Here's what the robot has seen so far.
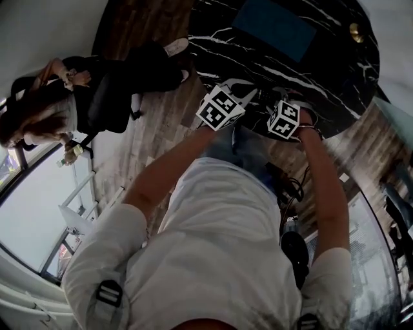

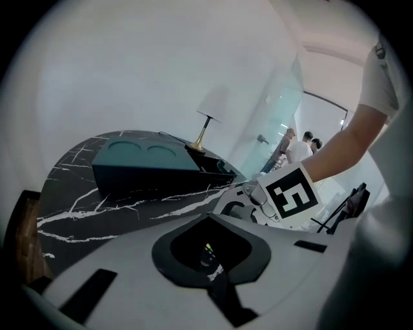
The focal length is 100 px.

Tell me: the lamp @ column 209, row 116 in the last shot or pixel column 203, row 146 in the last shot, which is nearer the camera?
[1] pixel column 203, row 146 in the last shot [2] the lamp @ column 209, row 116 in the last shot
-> 2
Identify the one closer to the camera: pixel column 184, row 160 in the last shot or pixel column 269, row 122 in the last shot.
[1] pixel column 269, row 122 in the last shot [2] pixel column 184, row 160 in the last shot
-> 2
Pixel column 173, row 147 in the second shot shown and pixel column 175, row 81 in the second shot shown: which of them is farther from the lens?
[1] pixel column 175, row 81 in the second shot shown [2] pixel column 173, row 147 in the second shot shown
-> 1
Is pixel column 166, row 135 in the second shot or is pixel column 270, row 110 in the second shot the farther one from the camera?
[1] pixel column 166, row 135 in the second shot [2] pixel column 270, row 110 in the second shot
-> 2
